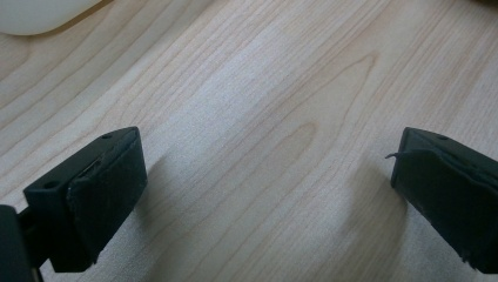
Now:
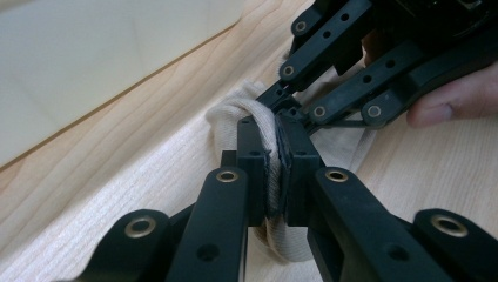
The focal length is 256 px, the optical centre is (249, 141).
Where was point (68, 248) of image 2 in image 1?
[226, 26]
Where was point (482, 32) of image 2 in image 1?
out of view
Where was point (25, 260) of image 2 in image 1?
[193, 32]
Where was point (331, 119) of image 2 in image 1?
moved
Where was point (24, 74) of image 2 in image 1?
out of view
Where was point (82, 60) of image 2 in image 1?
out of view
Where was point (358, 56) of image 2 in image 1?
out of view
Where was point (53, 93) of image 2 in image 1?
out of view
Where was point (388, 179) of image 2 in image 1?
out of view
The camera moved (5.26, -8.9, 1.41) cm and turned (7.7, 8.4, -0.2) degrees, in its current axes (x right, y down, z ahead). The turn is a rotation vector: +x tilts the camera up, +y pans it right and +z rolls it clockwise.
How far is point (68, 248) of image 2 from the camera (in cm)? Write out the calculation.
Same point in image 1: (226, 26)
Lens distortion: small
Corrected for the turn = (226, 26) rotated by (-7.7, -8.4, 0.2) degrees = (190, 63)
Disparity in y = 63 - 248 = -185 px
Pixels from centre = 63 - 141 = -78 px
Depth = (focal length * move down - pixels from centre * move ahead) / disparity = (256 * (-8.9) - (-78) * 1.41) / (-185) = (-2278.4 - (-109.98)) / (-185) = -2168.42 / (-185) = 11.7 cm
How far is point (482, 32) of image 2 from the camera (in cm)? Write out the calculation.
Same point in image 1: out of view, so can't triangulate
Depth ≈ 8.9 cm
